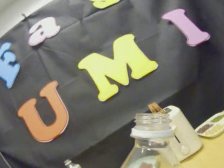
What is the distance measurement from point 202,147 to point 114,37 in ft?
2.528

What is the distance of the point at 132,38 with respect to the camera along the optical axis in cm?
89.7

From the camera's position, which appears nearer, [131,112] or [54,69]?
[131,112]

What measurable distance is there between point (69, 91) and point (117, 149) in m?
0.417

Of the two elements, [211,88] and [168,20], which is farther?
[168,20]

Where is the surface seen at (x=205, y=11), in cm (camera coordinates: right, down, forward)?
(51.8, -57.5, 85.2)

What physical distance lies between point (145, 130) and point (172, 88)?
2.342ft

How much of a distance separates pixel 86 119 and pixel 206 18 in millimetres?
942

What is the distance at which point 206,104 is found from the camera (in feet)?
2.408

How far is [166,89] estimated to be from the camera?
0.784 meters

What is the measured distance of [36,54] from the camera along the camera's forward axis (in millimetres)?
996

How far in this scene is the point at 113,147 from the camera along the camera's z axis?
75.7 cm

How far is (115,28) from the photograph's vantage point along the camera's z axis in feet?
3.069

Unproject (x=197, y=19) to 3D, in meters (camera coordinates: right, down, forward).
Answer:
(0.457, -0.478, 0.848)

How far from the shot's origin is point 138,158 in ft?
0.357

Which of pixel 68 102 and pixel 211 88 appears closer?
pixel 211 88

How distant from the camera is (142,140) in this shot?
0.115m

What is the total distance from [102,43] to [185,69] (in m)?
0.473

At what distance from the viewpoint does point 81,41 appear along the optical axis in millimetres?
954

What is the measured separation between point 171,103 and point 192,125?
0.538 feet

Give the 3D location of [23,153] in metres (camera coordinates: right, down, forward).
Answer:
(-0.542, 0.401, 0.806)
